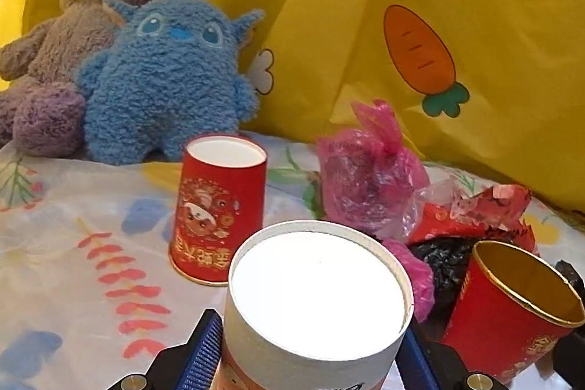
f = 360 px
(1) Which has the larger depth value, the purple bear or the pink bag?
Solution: The purple bear.
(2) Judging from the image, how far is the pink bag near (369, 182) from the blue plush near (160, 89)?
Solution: 8.4 inches.
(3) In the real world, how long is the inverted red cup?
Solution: 3.9 inches.
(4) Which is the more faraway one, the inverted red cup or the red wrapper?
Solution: The red wrapper.
